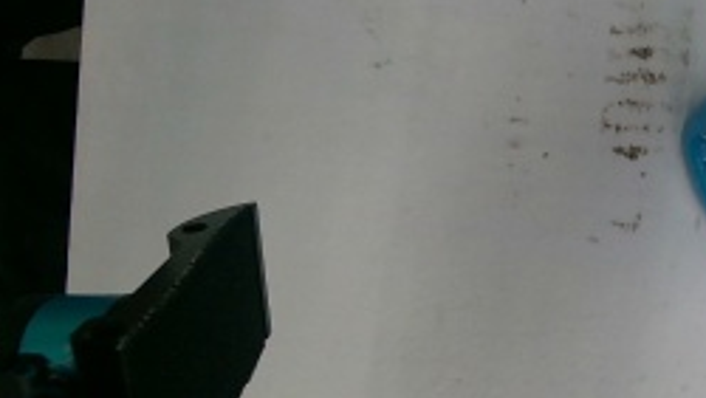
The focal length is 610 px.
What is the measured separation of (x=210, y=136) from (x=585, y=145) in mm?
165

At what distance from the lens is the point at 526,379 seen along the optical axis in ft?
0.895

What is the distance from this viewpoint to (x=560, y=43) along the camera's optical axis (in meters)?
0.264

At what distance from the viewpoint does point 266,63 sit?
26.8cm

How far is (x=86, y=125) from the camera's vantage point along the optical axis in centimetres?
27.2

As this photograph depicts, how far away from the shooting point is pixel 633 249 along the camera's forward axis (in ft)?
0.879

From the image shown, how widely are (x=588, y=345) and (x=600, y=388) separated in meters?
0.021

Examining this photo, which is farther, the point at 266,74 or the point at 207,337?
the point at 266,74

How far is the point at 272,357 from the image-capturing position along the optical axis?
275 mm

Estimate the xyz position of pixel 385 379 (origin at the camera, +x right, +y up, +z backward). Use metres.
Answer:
(0.015, -0.081, -0.275)

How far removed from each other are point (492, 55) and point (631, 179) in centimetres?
8.5

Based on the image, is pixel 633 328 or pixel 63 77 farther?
pixel 63 77

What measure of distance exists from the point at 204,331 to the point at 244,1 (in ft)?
0.689

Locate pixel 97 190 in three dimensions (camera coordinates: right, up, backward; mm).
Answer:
(-105, 4, -273)

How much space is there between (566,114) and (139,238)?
0.632 feet

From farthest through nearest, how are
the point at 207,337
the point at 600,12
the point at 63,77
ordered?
the point at 63,77 → the point at 600,12 → the point at 207,337

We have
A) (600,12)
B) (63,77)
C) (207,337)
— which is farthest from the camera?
(63,77)

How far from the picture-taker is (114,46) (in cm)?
27.0

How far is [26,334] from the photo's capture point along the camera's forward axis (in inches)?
3.10

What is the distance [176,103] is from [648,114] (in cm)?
20.8

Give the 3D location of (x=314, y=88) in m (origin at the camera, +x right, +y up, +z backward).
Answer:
(-0.015, 0.047, -0.268)

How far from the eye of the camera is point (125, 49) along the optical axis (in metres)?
0.270
